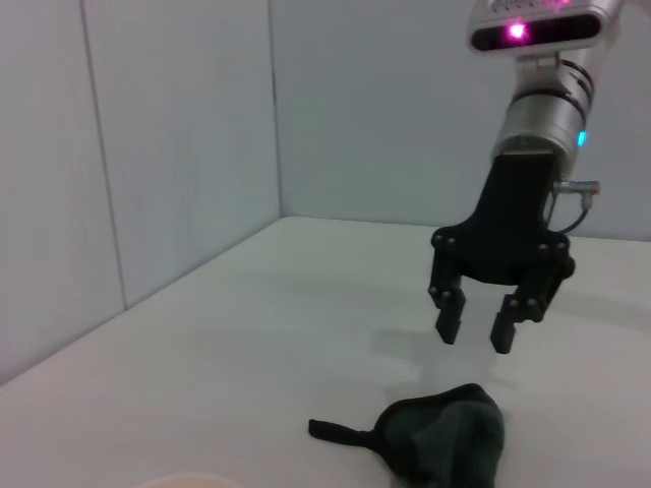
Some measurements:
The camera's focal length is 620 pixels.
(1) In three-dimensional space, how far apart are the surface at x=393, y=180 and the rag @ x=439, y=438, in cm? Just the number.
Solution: 56.0
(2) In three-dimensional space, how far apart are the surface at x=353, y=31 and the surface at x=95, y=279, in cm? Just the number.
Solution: 48.9
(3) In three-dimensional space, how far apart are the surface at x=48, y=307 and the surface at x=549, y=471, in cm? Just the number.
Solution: 42.2
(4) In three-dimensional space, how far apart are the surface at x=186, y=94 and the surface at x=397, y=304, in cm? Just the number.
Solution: 33.5
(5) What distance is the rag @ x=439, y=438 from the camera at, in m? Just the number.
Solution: 0.387
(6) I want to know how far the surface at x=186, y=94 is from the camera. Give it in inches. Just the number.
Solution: 27.8
